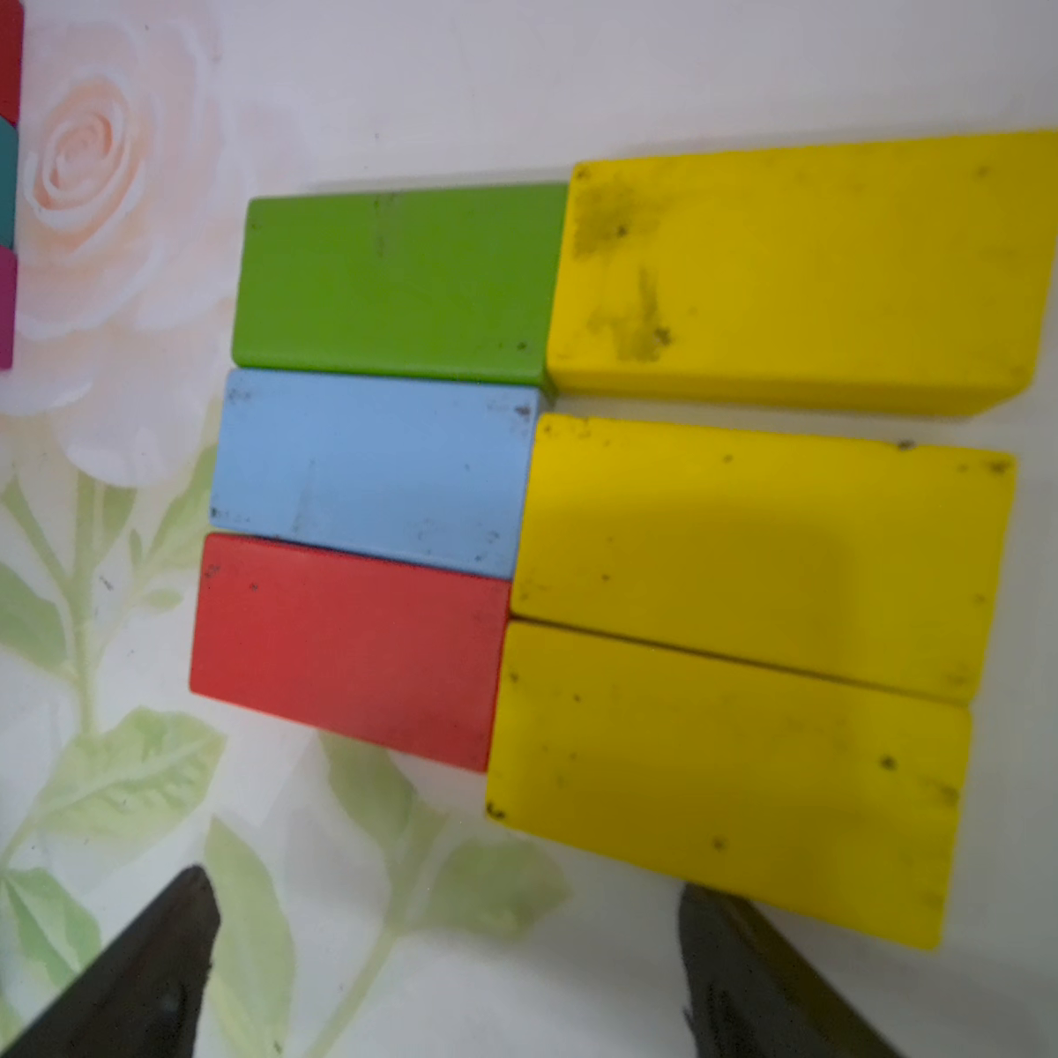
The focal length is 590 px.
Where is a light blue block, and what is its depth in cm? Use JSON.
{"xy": [386, 468], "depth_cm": 10.3}
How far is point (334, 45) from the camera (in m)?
0.124
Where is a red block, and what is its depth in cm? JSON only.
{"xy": [351, 644], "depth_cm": 10.5}
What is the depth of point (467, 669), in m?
0.098
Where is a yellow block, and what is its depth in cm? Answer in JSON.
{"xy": [804, 277], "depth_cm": 8.2}
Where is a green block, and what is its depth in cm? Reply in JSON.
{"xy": [398, 280], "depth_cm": 10.3}
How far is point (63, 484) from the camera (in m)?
0.150
